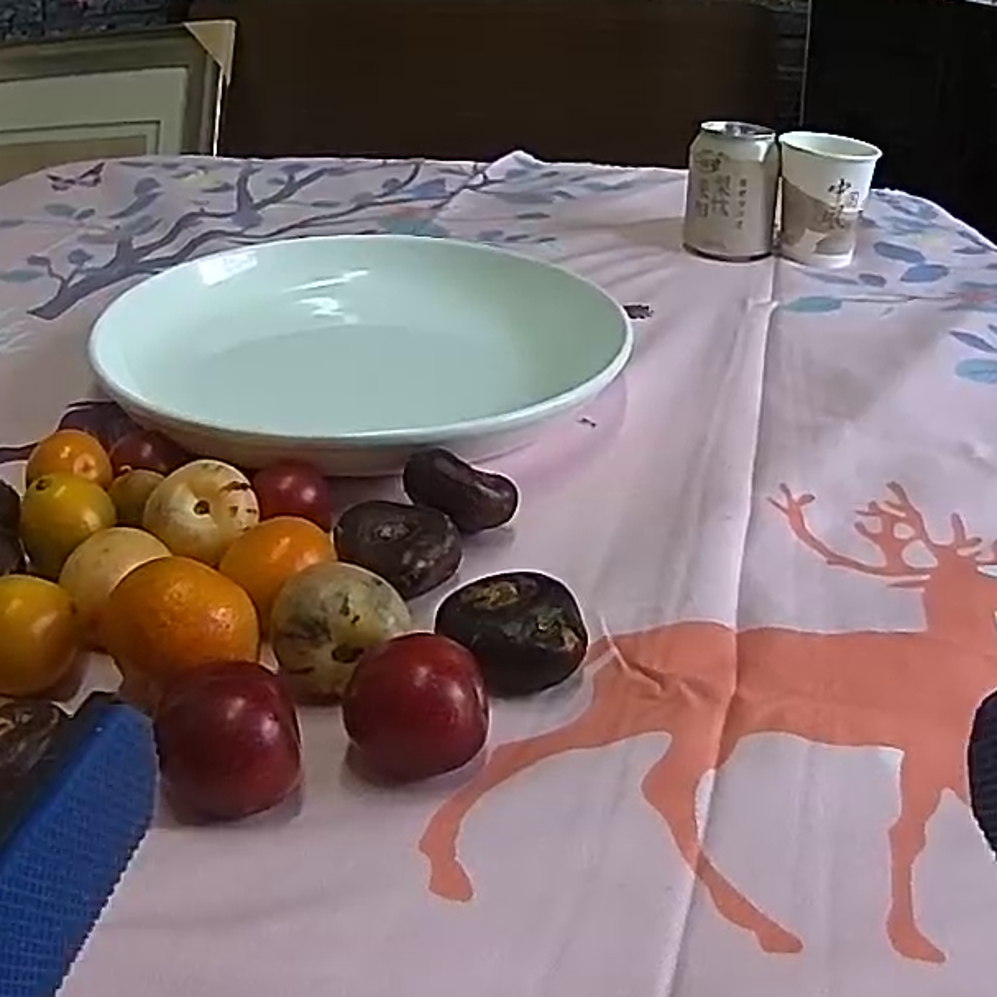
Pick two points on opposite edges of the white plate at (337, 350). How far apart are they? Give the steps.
Physical size ≈ 25.0 cm
Edges: (89, 353), (628, 353)
Size in pixels = 628 − 89 = 539 px
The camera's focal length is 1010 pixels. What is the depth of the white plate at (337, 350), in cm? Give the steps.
Depth = focal length × physical size / size in pixels = 1010 × 25.0 / 539 = 46.8 cm
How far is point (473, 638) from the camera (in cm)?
29.0
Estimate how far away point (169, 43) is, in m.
1.391
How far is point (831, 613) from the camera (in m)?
0.329
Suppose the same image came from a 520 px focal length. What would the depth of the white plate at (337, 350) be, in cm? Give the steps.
Depth = focal length × physical size / size in pixels = 520 × 25.0 / 539 = 24.1 cm
